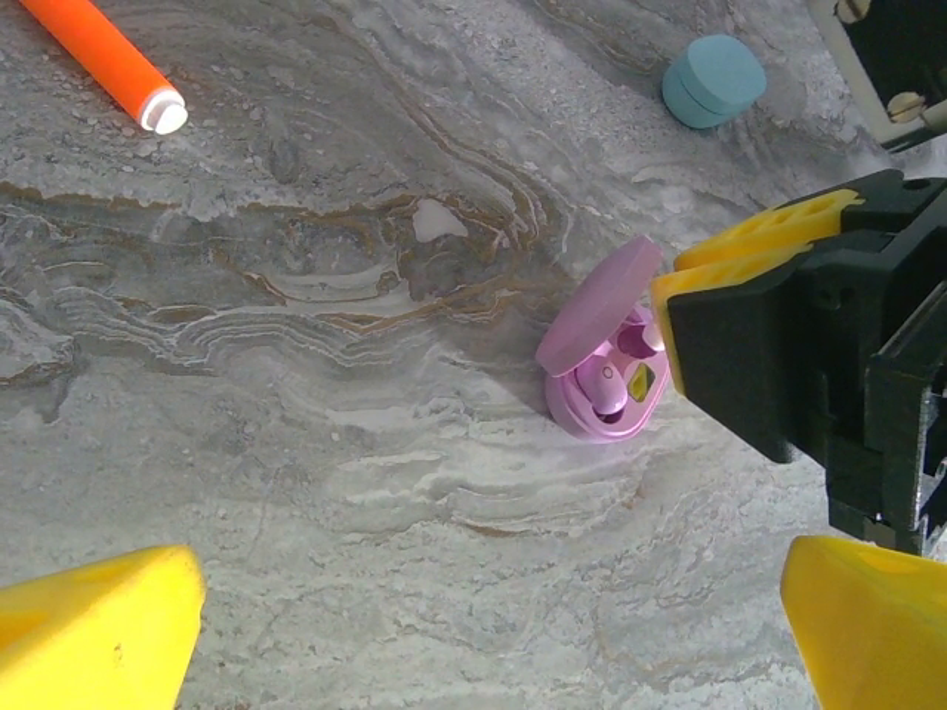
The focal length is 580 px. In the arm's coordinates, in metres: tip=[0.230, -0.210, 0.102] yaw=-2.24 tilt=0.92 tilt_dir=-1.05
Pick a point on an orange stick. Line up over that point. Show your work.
Orange stick: at (129, 77)
Spot straight below the gripper: (354, 582)
Error right in the image ~ -0.084 m
Error up in the image ~ 0.140 m
Image right, in the arm's axes = (cos(yaw), sin(yaw)) = (cos(-2.24), sin(-2.24)) = (-0.620, -0.784)
Image up, in the arm's axes = (-sin(yaw), cos(yaw)) = (0.784, -0.620)
Move = error right * image right + error up * image up = -0.084 * (-0.620, -0.784) + 0.140 * (0.784, -0.620) = (0.162, -0.021) m
New position = tip + move = (0.230, -0.210) + (0.162, -0.021) = (0.392, -0.231) m
Length of the move = sqrt(0.162**2 + (-0.021)**2) = 0.163 m
Already lined up (within 0.02 m)? 0.163 >= 0.02, so no
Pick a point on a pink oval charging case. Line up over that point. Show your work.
Pink oval charging case: at (602, 321)
Spot straight below the gripper: (354, 582)
Error right in the image ~ 0.057 m
Error up in the image ~ 0.073 m
Image right, in the arm's axes = (cos(yaw), sin(yaw)) = (cos(-2.24), sin(-2.24)) = (-0.620, -0.784)
Image up, in the arm's axes = (-sin(yaw), cos(yaw)) = (0.784, -0.620)
Move = error right * image right + error up * image up = 0.057 * (-0.620, -0.784) + 0.073 * (0.784, -0.620) = (0.022, -0.090) m
New position = tip + move = (0.230, -0.210) + (0.022, -0.090) = (0.252, -0.300) m
Length of the move = sqrt(0.022**2 + (-0.090)**2) = 0.093 m
Already lined up (within 0.02 m)? 0.093 >= 0.02, so no
